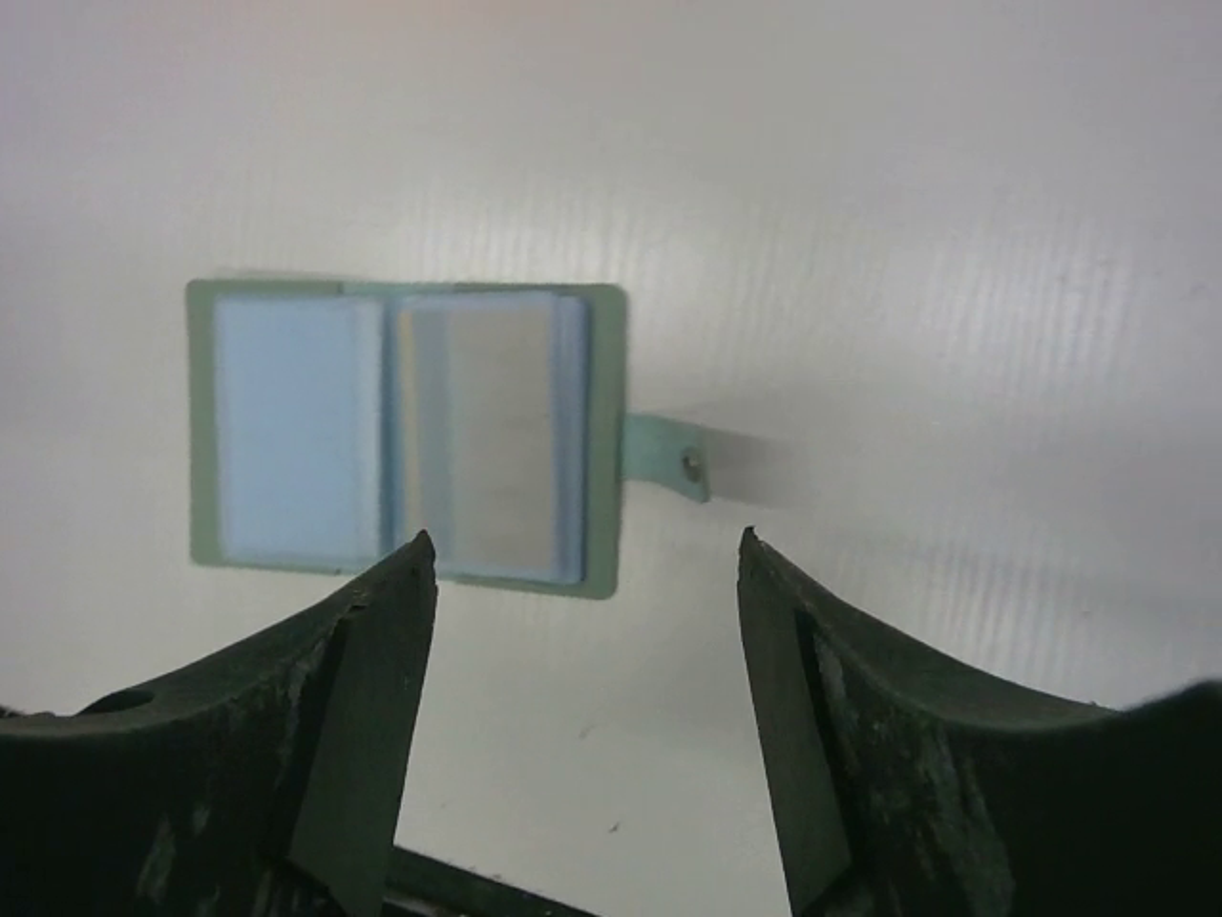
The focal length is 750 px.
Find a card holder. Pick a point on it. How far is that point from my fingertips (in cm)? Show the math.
Where the fingertips would meet: pixel (585, 562), depth ≈ 14.9 cm
Card holder: pixel (401, 436), depth ≈ 25.6 cm
Ahead = object depth − fingertip depth = 25.6 − 14.9 = 10.7 cm
Right of the fingertips ≈ -6.7 cm
Down from the fingertips ≈ -2.9 cm
Total distance = √(ahead² + right² + down²) = √(10.7² + (-6.7)² + (-2.9)²) = 13.0 cm
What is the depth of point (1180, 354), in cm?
20.3
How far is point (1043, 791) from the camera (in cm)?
4.7
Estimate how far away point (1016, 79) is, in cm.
20.6
